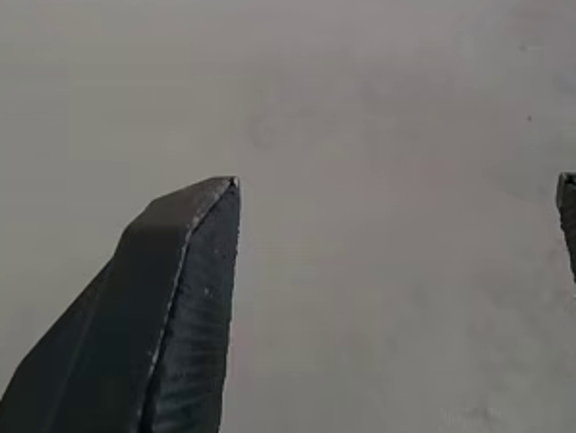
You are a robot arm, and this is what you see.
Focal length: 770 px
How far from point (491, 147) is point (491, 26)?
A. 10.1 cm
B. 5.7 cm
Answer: B
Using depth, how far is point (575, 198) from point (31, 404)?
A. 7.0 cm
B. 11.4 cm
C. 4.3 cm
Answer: A
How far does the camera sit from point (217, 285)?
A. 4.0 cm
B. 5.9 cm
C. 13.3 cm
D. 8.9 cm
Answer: D
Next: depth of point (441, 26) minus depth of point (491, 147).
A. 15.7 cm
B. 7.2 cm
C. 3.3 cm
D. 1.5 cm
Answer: C
